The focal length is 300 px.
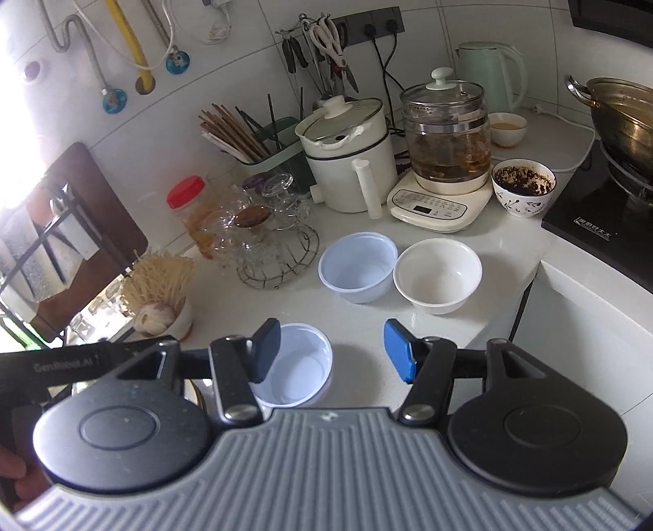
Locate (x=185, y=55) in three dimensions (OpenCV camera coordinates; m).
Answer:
(-0.304, -0.408, 0.479)

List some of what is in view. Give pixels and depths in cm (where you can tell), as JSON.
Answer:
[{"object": "white ceramic bowl", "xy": [437, 274], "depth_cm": 42.3}, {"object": "hob", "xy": [600, 229]}, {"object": "patterned bowl", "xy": [523, 186], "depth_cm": 48.0}]

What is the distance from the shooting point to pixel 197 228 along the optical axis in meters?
0.596

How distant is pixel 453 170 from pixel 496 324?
25.7 cm

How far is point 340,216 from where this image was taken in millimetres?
606

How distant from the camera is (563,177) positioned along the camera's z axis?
485 mm

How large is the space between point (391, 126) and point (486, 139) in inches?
17.19

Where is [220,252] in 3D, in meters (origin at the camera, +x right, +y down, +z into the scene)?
(-0.186, 0.002, 0.487)

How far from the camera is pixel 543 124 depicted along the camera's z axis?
64.9 cm

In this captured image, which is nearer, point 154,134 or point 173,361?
point 173,361

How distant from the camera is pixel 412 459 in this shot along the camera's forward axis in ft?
0.139

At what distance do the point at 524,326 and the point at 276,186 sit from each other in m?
0.543

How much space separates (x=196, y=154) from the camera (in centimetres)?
60.5

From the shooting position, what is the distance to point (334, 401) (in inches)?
13.31

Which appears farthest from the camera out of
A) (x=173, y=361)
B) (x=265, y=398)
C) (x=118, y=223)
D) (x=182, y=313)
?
(x=118, y=223)

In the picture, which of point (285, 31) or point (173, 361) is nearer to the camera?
point (173, 361)

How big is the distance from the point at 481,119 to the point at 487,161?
0.083 meters

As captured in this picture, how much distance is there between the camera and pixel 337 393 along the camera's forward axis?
1.135ft
